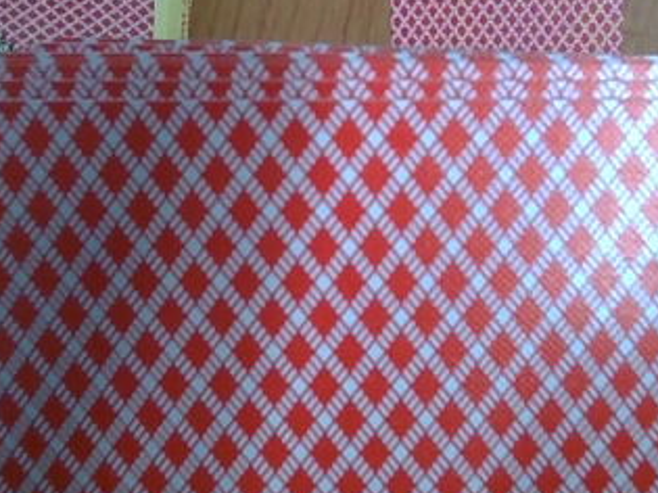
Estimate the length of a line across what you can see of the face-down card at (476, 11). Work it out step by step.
True span: about 6.3 cm
Edges: (391, 11), (623, 11)
Apparent span = 623 - 391 = 232 px
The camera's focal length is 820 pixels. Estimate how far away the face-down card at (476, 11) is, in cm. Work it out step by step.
Distance from the camera = focal length * true span / apparent span = 820 * 6.3 / 232 = 22.3 cm
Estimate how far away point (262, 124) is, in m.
0.060
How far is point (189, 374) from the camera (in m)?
0.062
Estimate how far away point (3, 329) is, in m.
0.062
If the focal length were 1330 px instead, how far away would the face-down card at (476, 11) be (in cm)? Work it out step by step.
Distance from the camera = focal length * true span / apparent span = 1330 * 6.3 / 232 = 36.1 cm
